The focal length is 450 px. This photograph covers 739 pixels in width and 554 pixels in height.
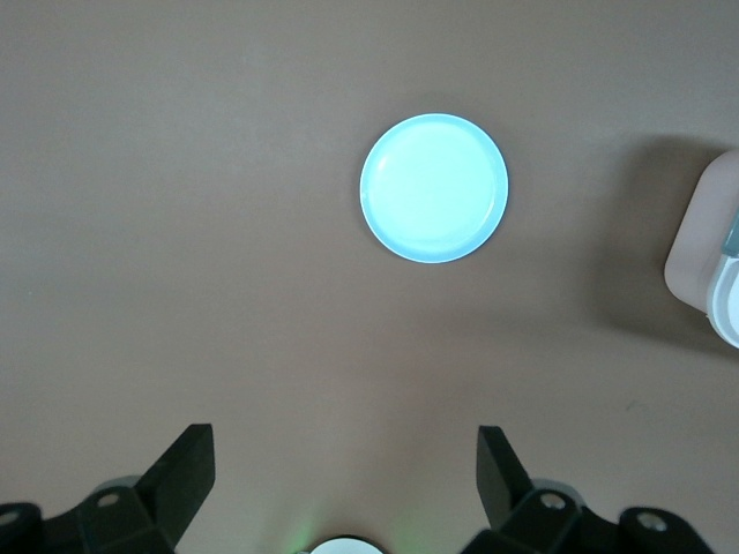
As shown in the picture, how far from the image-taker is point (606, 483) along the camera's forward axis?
2.145 feet

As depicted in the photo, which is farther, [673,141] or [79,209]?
[79,209]

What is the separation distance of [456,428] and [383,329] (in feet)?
0.60

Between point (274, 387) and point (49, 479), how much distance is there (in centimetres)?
42.3

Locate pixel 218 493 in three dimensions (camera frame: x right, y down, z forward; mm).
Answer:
(-246, 337, 708)

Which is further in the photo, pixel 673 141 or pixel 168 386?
pixel 168 386

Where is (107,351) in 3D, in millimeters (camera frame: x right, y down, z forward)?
(-399, 105, 669)

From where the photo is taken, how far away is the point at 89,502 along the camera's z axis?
0.10 m

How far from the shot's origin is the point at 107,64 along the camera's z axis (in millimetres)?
579

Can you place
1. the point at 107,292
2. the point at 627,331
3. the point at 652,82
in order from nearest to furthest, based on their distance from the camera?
the point at 652,82, the point at 627,331, the point at 107,292

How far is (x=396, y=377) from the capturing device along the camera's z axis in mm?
643

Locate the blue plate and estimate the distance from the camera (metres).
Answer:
(434, 189), 0.578 metres

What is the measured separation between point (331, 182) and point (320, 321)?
0.19 metres

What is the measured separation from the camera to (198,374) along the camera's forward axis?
2.183ft

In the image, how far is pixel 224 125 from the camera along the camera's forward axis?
23.05 inches

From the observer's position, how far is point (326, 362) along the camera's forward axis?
0.65 m

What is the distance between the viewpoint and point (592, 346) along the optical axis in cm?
61.1

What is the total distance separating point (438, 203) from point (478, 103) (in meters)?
0.13
